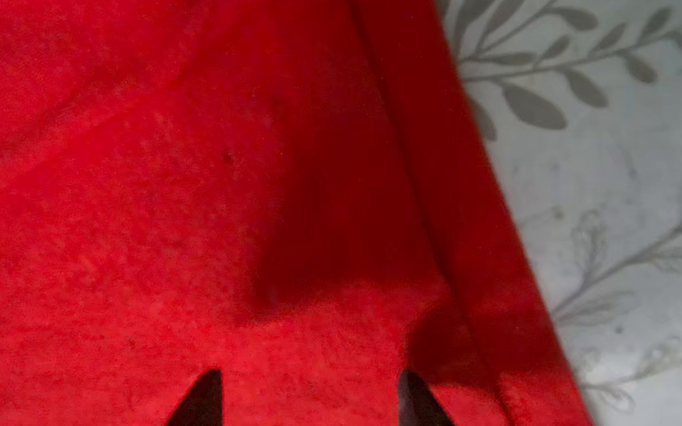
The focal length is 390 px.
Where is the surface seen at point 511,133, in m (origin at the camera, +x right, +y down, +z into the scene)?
(0.035, -0.016, 0.083)

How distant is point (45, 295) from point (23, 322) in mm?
16

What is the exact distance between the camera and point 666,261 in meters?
0.088

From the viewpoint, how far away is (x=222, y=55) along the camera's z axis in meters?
0.083

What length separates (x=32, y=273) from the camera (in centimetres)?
11.4

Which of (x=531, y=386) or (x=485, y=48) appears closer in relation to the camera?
(x=485, y=48)

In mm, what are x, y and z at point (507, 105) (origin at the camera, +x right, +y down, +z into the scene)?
(34, -21, 81)

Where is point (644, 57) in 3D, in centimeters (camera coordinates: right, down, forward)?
(5.6, -2.7, 7.4)

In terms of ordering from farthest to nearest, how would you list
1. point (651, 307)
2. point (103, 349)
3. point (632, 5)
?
point (103, 349) > point (651, 307) > point (632, 5)

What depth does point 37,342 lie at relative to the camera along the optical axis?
0.411 ft

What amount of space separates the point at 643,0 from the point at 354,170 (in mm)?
61

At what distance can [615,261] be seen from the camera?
0.090 meters

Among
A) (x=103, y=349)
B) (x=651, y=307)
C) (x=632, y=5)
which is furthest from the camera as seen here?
(x=103, y=349)

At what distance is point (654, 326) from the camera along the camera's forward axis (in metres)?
0.094

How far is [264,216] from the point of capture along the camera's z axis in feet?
0.318

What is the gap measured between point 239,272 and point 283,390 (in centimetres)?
3.7

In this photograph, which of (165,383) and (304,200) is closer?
(304,200)

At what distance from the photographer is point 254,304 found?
0.106 metres

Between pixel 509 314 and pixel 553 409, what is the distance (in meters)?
0.028

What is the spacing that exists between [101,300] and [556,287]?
0.123m

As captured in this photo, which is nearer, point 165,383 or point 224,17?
point 224,17

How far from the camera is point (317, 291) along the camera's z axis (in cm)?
10.2

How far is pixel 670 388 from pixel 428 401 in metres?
0.059
